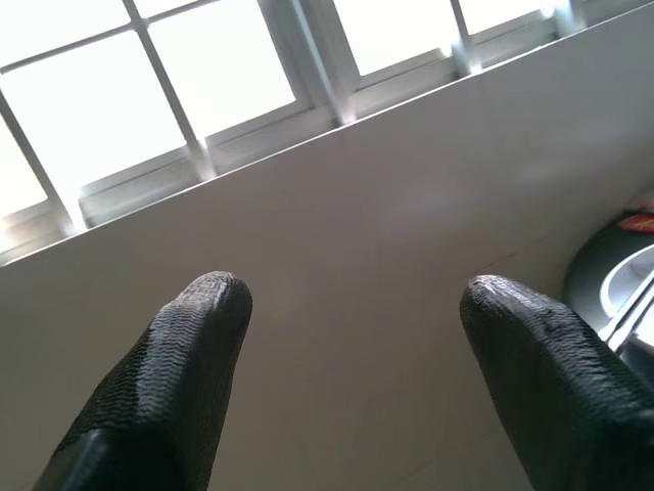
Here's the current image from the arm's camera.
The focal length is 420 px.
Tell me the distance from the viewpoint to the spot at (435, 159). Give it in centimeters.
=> Approximately 51 centimeters.
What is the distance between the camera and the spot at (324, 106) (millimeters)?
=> It's about 556 millimeters away.
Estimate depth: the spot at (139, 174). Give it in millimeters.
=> Looks like 532 millimeters.
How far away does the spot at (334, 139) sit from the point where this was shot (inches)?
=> 19 inches.
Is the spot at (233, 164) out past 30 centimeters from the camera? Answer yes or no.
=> yes
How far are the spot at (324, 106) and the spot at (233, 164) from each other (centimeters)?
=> Around 14 centimeters, point to point.
